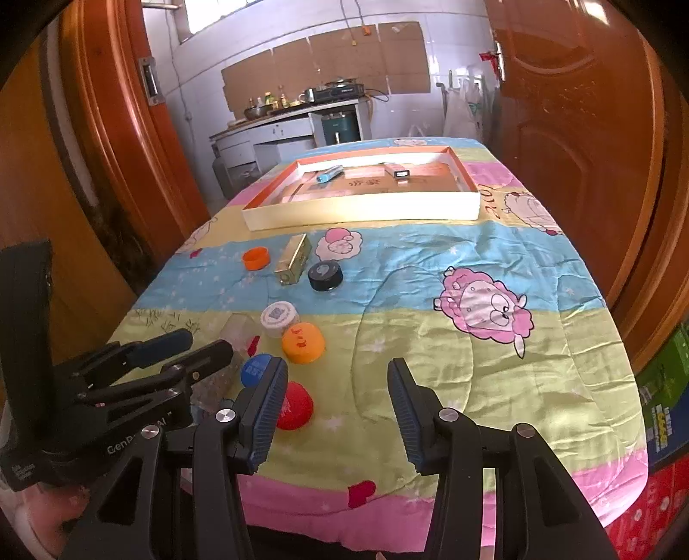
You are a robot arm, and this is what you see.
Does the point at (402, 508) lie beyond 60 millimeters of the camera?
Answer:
yes
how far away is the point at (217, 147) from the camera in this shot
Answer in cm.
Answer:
It's about 177.1 centimeters away.
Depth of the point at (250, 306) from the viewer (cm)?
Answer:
The camera is 23.6 centimeters from the point at (250, 306).
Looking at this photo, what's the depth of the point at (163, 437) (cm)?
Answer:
About 6.1 centimeters from the camera.
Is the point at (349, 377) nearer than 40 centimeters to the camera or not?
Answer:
yes
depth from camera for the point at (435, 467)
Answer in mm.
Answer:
It's 62 millimeters away.
